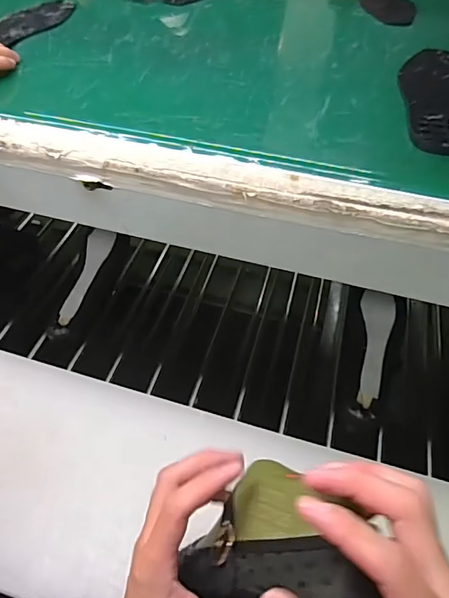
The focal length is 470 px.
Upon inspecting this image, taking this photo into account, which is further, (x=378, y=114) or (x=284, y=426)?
(x=284, y=426)

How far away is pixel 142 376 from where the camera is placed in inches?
27.54

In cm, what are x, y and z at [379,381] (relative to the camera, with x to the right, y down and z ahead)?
(21.2, 11.2, 66.6)

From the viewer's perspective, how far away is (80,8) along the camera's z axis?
2.216 ft

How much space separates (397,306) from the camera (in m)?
0.70

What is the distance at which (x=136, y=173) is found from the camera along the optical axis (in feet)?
1.32

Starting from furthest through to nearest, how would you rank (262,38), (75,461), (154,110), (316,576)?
(262,38) → (75,461) → (154,110) → (316,576)

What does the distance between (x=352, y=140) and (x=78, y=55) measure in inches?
14.07

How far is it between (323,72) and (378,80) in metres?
0.06

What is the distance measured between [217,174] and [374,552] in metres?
0.29

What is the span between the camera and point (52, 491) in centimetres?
53.6

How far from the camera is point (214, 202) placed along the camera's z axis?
40.4 centimetres

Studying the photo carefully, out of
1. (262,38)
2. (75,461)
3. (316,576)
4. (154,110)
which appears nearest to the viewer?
(316,576)

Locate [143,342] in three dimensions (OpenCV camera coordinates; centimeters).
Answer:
(-12.5, 6.6, 73.5)

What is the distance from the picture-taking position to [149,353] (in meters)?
0.72

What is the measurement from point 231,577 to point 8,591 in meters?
0.26

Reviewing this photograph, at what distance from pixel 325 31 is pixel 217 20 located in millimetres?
153

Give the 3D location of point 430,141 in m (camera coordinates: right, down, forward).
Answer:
(0.195, -0.150, 0.450)

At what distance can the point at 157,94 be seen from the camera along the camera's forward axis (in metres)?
0.51

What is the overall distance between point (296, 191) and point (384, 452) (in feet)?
1.38

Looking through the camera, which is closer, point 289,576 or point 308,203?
point 289,576

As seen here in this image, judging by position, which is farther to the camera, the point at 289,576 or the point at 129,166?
the point at 129,166

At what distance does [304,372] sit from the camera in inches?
27.96
